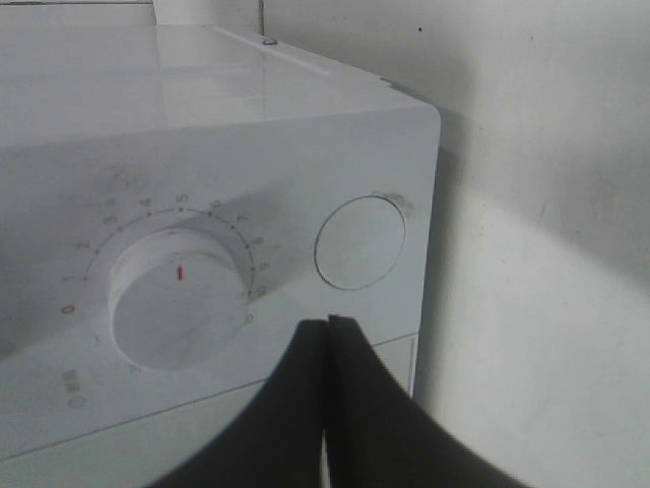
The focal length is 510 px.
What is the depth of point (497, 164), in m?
0.17
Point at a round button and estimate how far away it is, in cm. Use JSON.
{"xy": [360, 241], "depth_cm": 17.4}
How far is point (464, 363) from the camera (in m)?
0.21
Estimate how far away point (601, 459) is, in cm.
15.1
